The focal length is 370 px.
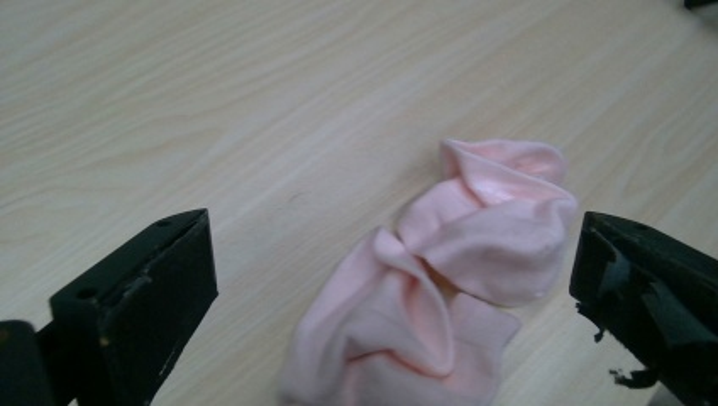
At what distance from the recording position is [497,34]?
0.261 meters

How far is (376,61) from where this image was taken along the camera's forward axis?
23.8 centimetres

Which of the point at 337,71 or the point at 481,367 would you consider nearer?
the point at 481,367

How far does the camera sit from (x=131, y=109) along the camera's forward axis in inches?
8.02

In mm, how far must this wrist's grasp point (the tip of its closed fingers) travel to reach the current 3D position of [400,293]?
62

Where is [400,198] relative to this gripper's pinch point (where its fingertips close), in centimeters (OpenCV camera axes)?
(1.2, -1.0, 8.3)

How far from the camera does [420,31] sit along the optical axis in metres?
0.255

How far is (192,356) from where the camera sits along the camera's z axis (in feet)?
0.509

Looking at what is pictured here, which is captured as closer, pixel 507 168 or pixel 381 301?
pixel 381 301

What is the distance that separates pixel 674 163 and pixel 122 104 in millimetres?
331

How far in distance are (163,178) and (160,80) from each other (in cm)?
6.7

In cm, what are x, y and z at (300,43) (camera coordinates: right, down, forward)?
(-3.8, -10.4, 23.8)

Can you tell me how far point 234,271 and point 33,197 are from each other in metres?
0.106

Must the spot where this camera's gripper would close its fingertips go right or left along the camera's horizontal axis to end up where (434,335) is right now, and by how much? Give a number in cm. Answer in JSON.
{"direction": "right", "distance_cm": 2.3}

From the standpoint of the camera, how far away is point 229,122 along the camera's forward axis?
0.677ft

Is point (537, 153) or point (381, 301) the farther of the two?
point (537, 153)

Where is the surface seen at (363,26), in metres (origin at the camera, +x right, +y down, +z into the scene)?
(0.003, -0.122, 0.251)

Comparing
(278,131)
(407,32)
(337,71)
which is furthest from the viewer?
(407,32)

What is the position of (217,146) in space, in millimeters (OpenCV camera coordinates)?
(-77, -31, 199)

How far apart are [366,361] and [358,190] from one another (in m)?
0.085

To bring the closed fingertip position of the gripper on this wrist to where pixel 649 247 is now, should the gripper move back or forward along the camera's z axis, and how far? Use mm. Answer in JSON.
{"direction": "back", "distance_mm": 45}

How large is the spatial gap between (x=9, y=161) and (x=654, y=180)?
1.167 feet

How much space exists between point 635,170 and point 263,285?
22.6 cm

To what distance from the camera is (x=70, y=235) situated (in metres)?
0.171

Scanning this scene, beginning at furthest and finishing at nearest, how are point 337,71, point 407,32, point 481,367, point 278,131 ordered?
point 407,32 > point 337,71 > point 278,131 > point 481,367

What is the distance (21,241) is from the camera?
0.551ft

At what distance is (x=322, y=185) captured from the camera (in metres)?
0.196
